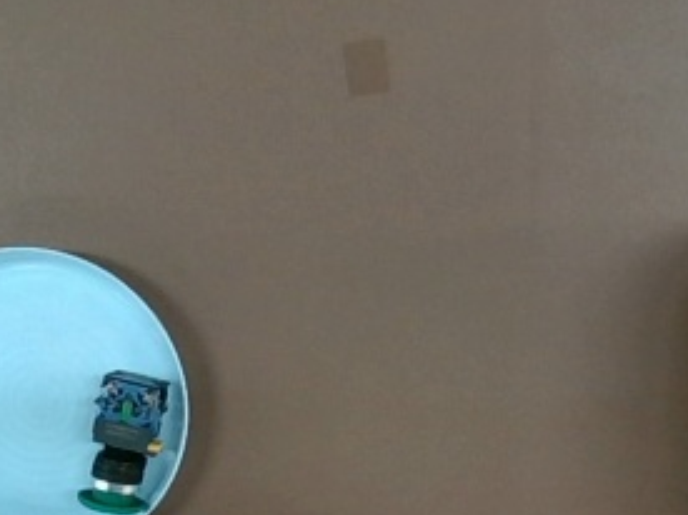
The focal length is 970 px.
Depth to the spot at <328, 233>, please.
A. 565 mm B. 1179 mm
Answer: A
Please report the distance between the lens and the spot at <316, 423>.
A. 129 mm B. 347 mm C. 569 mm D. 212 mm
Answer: C
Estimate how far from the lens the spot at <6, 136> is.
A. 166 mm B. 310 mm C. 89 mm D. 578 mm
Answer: D
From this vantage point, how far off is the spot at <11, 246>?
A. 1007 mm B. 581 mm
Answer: B
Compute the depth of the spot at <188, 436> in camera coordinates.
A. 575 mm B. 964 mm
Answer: A
